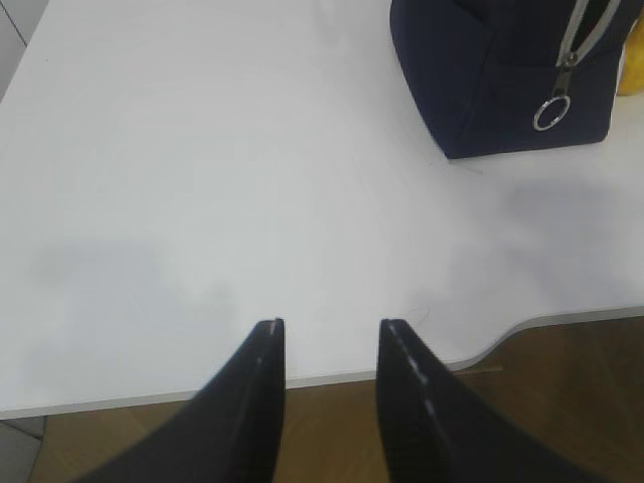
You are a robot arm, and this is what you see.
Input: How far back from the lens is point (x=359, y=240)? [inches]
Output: 12.6 inches
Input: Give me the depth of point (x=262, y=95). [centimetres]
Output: 39.4 centimetres
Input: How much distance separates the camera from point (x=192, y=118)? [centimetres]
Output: 38.6 centimetres
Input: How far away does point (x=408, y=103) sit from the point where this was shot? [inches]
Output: 15.1 inches
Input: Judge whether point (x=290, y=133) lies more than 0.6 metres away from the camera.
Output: No
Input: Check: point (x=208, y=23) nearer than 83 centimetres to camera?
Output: Yes
